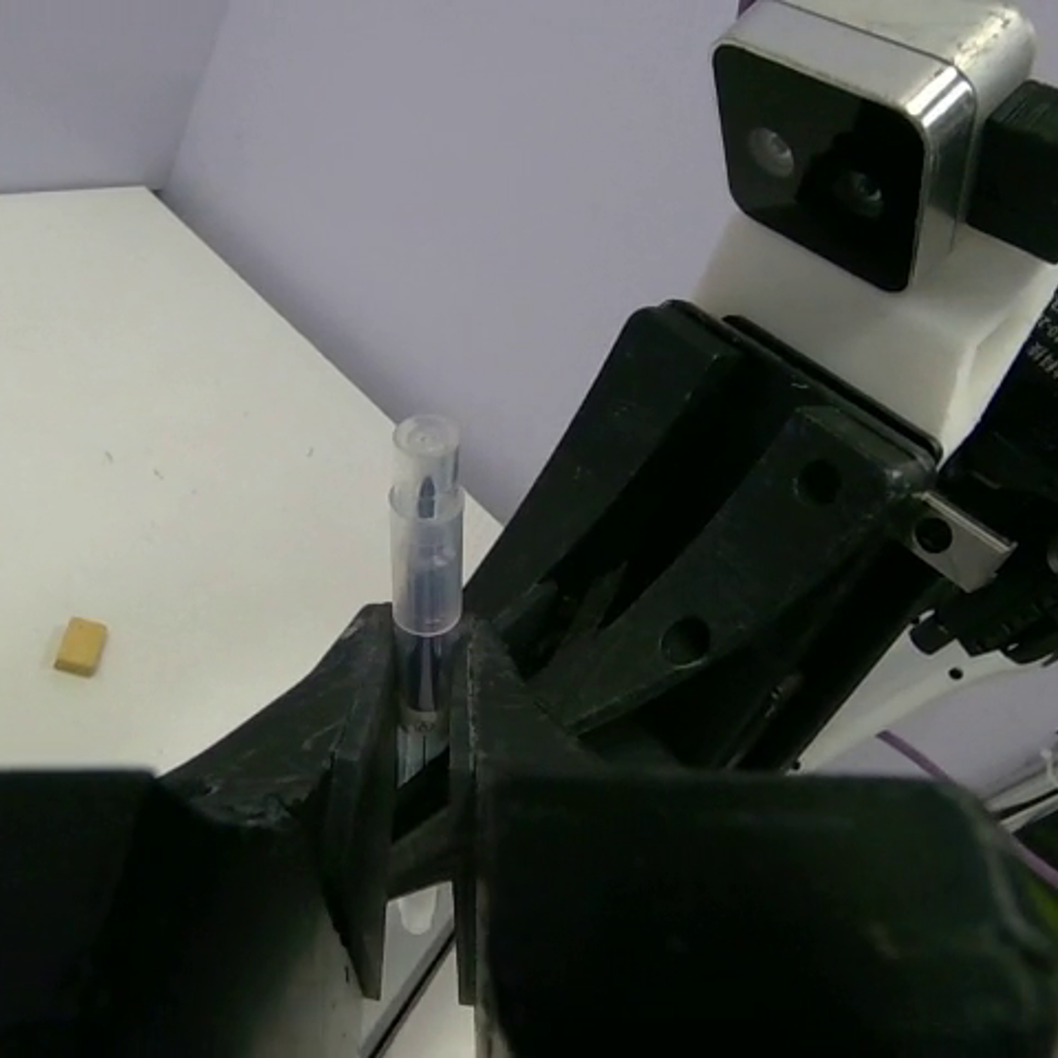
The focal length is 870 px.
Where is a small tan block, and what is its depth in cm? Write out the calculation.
Position in the image: (82, 644)
Edge pixels: (74, 672), (89, 619)
Span in the image = sqrt((89 - 74)^2 + (672 - 619)^2) = 55 px
Actual span: about 3.4 cm
Depth = focal length * actual span / span in the image = 870 * 3.4 / 55 = 53.8 cm
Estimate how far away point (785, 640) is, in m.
0.16
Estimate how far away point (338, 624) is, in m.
0.65
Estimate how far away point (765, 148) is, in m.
0.14
